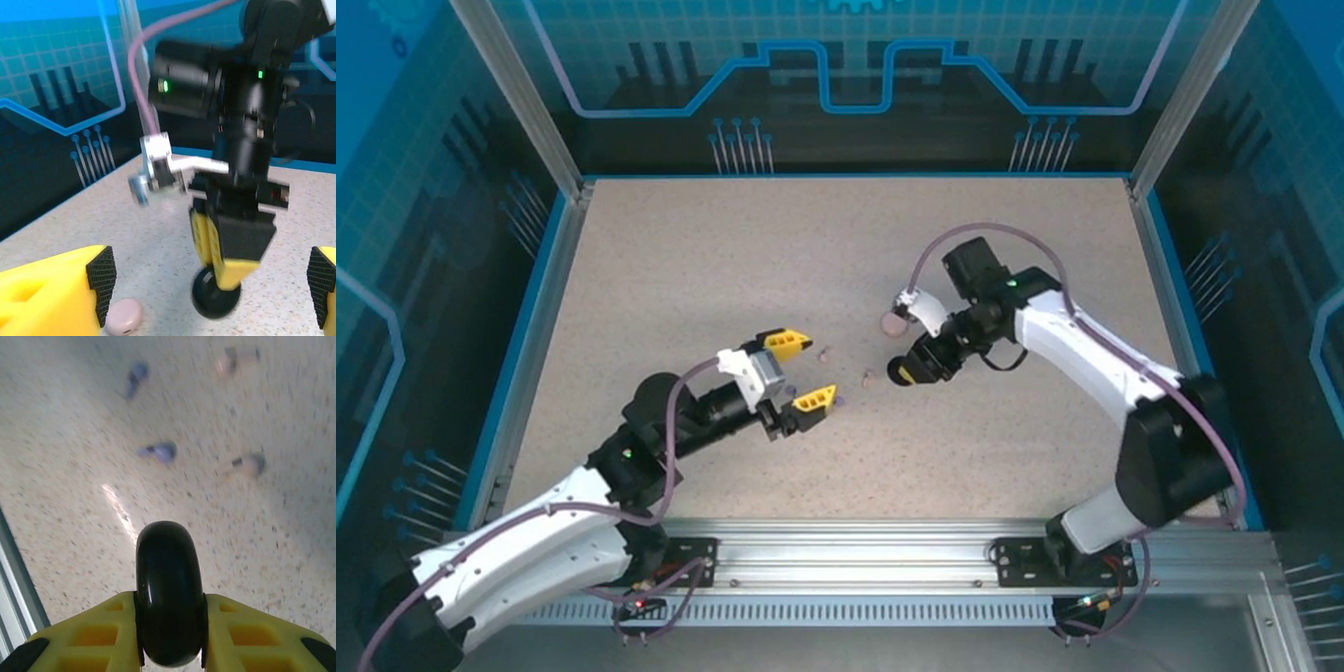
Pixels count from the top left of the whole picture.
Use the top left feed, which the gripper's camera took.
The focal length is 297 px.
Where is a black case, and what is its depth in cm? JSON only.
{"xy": [216, 295], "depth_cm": 26.4}
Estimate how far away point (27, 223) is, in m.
0.66
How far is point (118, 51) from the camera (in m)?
0.83
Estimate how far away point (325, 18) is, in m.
0.23
